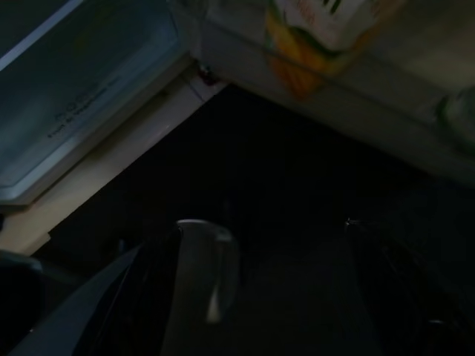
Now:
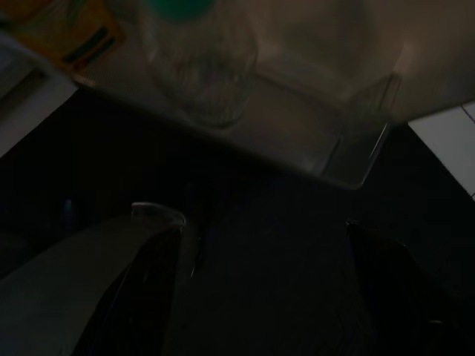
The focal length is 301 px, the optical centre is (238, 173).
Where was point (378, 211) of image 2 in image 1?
out of view
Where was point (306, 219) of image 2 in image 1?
[425, 250]
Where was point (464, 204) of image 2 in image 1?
out of view
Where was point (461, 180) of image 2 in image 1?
out of view
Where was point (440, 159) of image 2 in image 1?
out of view
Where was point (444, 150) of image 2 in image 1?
out of view
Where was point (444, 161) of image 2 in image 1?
out of view
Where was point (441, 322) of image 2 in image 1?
on the gripper
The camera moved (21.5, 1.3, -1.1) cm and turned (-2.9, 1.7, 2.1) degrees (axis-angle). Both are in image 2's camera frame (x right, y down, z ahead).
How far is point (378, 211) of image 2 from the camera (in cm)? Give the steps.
Match in image 1: out of view, so can't triangulate
Depth by eye ≈ 61.5 cm
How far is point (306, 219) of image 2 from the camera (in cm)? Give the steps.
Match in image 1: (425, 250)
Lens distortion: small
With the camera's turn undone = (425, 250) rotated by (2.9, -1.7, -2.1) degrees = (413, 226)
Parallax in x = 413 - 306 = 107 px
Pixels from centre = 413 - 238 = 175 px
Depth = (focal length · move right - pixels from centre · move ahead) / parallax = (301 · 21.5 - 175 · (-1.1)) / 107 = (6471.5 - (-192.5)) / 107 = 6664 / 107 = 62.3 cm
